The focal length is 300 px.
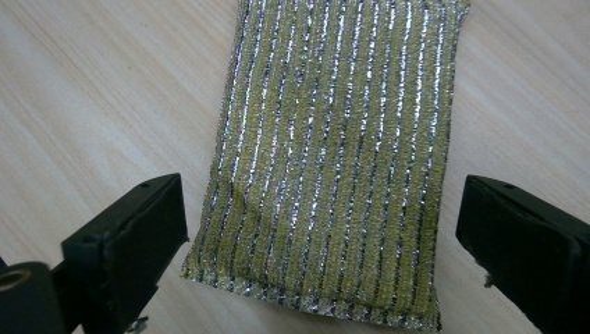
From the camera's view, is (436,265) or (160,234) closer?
(160,234)

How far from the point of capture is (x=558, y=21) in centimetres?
12.6

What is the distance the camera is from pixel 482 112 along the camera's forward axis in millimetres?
123

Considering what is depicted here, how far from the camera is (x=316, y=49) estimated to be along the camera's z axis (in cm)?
12.4

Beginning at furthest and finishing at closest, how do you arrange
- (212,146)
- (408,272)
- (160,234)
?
(212,146) > (408,272) > (160,234)

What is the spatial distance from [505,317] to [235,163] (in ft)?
0.388

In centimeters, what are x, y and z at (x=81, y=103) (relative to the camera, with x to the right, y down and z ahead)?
(-9.8, -2.9, 13.8)

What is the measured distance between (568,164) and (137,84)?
184 millimetres

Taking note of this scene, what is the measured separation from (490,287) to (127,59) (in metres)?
0.181

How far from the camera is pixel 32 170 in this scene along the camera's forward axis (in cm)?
13.5

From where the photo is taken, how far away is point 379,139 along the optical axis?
118 millimetres

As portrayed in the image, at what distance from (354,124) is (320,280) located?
0.061 metres

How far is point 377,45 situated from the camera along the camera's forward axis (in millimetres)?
124

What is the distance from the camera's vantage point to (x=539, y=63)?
12.4 cm

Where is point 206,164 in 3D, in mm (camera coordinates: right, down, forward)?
(-38, -1, 130)

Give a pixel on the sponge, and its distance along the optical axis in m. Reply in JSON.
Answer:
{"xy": [334, 160], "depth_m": 0.118}

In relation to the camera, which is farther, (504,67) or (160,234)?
(504,67)

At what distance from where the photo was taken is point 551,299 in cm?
6.1
